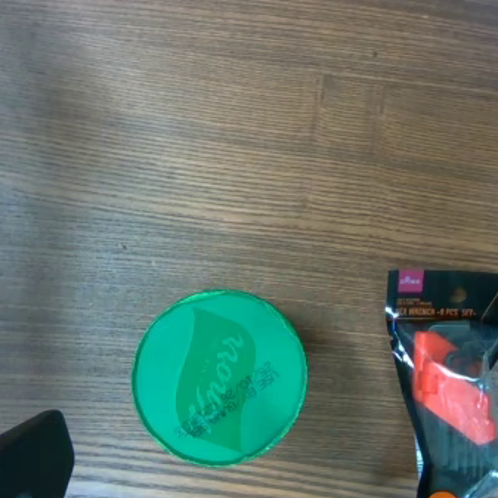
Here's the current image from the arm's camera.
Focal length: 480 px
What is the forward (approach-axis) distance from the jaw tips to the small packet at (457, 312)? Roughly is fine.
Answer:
About 16 cm
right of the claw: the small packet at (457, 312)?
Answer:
Yes
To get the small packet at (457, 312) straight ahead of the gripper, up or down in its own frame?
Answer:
Down
